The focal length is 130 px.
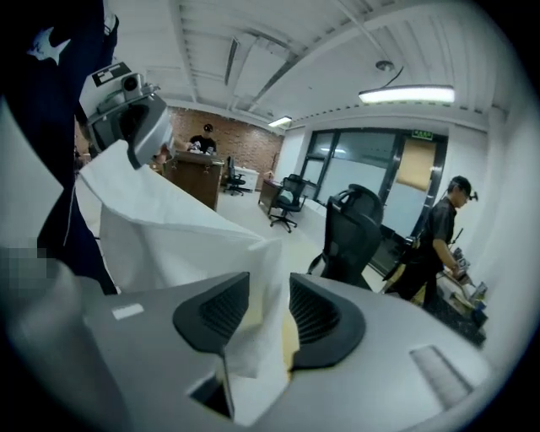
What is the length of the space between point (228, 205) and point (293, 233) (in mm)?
1640

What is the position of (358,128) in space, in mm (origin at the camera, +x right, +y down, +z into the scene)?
(2017, -1922, 2317)

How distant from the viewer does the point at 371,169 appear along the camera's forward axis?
212.2 cm

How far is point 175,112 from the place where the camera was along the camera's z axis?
2.902m

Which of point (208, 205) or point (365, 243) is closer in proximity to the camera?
point (365, 243)

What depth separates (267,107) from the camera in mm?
3188

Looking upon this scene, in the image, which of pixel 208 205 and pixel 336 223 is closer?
pixel 336 223

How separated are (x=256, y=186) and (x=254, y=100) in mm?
2884

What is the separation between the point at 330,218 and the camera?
0.829 metres

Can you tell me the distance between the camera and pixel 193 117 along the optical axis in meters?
3.227

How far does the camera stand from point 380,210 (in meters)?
0.453

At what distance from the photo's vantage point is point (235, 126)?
3883mm

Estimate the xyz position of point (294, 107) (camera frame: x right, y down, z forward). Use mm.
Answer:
(615, -2812, 2871)

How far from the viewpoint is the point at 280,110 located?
325.3cm

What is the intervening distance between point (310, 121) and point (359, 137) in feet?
4.939

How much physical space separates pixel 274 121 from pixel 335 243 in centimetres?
382.6

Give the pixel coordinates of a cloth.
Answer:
(257, 326)

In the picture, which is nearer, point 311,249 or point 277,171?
point 311,249
